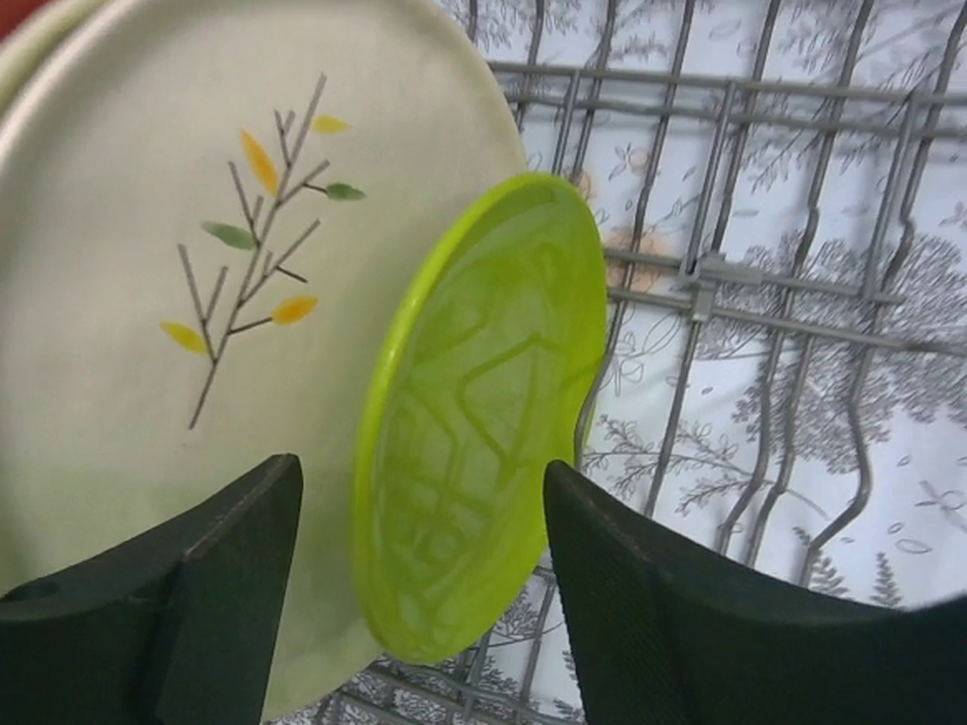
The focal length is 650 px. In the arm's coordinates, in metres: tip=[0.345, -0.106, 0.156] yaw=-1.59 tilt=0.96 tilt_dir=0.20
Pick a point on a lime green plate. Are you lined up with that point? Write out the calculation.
Lime green plate: pixel (423, 521)
Spot straight below the gripper: (484, 459)
Error right in the image ~ -0.013 m
Error up in the image ~ -0.018 m
Image right, in the arm's axes = (cos(yaw), sin(yaw)) = (cos(-1.59), sin(-1.59)) = (-0.019, -1.000)
Image up, in the arm's axes = (-sin(yaw), cos(yaw)) = (1.000, -0.019)
Move = error right * image right + error up * image up = -0.013 * (-0.019, -1.000) + (-0.018) * (1.000, -0.019) = (-0.018, 0.013) m
New position = tip + move = (0.345, -0.106) + (-0.018, 0.013) = (0.327, -0.093) m
Length of the move = sqrt((-0.018)**2 + 0.013**2) = 0.022 m
Lined up (within 0.02 m)? 0.022 >= 0.02, so no
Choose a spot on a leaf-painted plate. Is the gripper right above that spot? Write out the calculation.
Leaf-painted plate: pixel (209, 204)
Spot straight below the gripper: (484, 459)
Error right in the image ~ -0.042 m
Error up in the image ~ 0.059 m
Image right, in the arm's axes = (cos(yaw), sin(yaw)) = (cos(-1.59), sin(-1.59)) = (-0.019, -1.000)
Image up, in the arm's axes = (-sin(yaw), cos(yaw)) = (1.000, -0.019)
Move = error right * image right + error up * image up = -0.042 * (-0.019, -1.000) + 0.059 * (1.000, -0.019) = (0.060, 0.041) m
New position = tip + move = (0.345, -0.106) + (0.060, 0.041) = (0.405, -0.065) m
Length of the move = sqrt(0.060**2 + 0.041**2) = 0.073 m
Lined up (within 0.02 m)? 0.073 >= 0.02, so no
